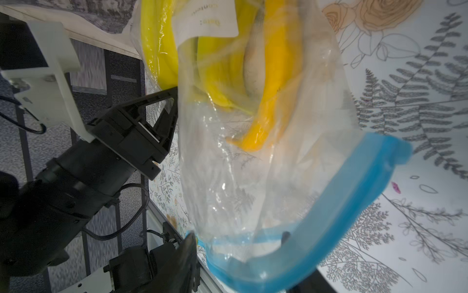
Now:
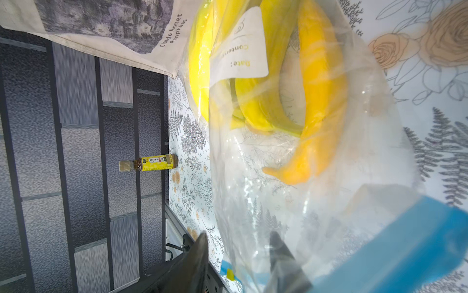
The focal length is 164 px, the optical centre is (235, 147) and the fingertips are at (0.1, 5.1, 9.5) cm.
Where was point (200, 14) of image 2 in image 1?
out of view
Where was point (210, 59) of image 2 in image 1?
[173, 19]
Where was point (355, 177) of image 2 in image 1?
[308, 141]
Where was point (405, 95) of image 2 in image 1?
[345, 60]
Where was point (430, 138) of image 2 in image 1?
[363, 97]
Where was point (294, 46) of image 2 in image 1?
[258, 21]
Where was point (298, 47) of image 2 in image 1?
[262, 21]
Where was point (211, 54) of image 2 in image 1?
[174, 13]
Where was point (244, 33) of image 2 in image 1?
out of view
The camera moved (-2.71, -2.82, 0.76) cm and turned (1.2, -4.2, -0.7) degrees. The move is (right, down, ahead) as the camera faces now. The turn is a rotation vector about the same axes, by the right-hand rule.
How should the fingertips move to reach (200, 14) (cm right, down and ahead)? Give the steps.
Same point in image 1: out of view, so can't triangulate
Depth ~ 18.6 cm
Right of the camera ~ -4.0 cm
Down from the camera ~ -14.1 cm
Offset = (right, down, depth) - fingertips = (-4.0, -14.1, 18.6) - (0.1, 5.1, 9.5) = (-4.1, -19.2, 9.1) cm
If I closed now, would that point be between the fingertips? no
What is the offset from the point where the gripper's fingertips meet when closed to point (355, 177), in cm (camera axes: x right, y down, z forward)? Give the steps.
Same point in image 1: (308, 141)
Lens distortion: small
With the camera's turn undone = (308, 141) rotated by (-1.2, 4.2, 0.7) degrees = (323, 145)
Parallax in x = 323 - 355 = -32 px
Pixels from centre = 323 - 235 = 88 px
Depth = (focal length * move right - pixels from centre * move ahead) / parallax = (164 * (-2.71) - 88 * 0.76) / (-32) = (-444.44 - 66.88) / (-32) = -511.32 / (-32) = 16.0 cm
Right of the camera ~ 11.7 cm
Down from the camera ~ 2.7 cm
Offset = (right, down, depth) - fingertips = (11.7, 2.7, 16.0) - (0.1, 5.1, 9.5) = (11.6, -2.4, 6.5) cm
If I closed now, would that point be between the fingertips? no
